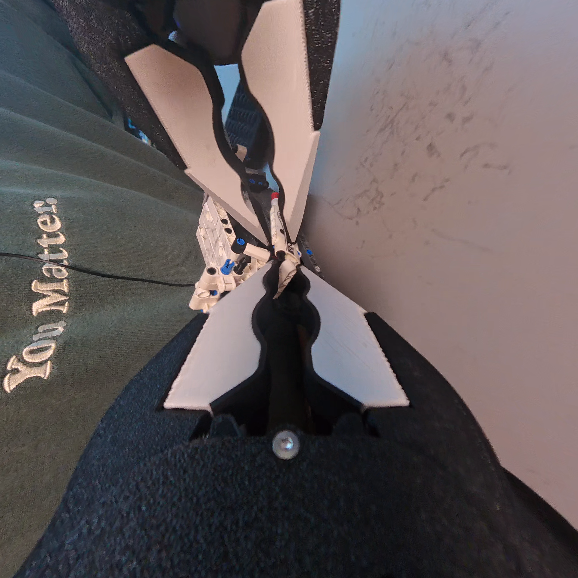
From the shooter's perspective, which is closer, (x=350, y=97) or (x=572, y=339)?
(x=572, y=339)

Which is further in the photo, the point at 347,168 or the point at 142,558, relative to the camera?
the point at 347,168

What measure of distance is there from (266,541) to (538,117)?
14.9 cm

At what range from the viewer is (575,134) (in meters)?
0.080

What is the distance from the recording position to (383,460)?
4.9 centimetres

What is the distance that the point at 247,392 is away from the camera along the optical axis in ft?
0.223

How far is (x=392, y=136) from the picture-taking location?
0.141 metres

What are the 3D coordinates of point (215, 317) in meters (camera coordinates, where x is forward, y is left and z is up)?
(0.093, 0.028, -0.011)

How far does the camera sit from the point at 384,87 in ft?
0.480

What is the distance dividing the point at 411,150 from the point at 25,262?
0.220 metres

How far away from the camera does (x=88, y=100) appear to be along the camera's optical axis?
0.246 meters

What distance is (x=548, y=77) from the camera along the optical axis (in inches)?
3.38

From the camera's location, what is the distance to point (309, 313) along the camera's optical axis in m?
0.105

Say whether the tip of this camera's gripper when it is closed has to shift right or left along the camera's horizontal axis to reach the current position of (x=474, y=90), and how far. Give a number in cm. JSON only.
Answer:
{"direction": "right", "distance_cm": 8.1}

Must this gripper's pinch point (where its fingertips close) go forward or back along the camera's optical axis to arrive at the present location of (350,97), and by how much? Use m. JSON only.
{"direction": "forward", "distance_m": 0.019}

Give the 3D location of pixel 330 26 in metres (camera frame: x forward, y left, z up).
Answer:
(0.085, -0.014, 0.092)

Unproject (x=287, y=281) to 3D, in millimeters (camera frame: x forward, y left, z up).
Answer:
(145, 1, 5)

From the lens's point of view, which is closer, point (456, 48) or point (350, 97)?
point (456, 48)

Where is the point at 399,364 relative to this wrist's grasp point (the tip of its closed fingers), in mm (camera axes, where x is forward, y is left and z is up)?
(-78, -34, -38)

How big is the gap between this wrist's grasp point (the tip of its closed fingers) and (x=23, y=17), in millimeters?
333

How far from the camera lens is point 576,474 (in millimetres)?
80

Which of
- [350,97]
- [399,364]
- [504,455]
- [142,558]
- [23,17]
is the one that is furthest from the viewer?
[23,17]

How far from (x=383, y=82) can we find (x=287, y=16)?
0.302ft

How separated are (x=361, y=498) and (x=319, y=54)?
0.133 metres

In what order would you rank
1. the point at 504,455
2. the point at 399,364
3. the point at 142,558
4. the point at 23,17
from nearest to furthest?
the point at 142,558 < the point at 399,364 < the point at 504,455 < the point at 23,17

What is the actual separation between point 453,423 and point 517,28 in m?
0.145

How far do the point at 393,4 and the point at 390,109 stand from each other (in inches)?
2.36
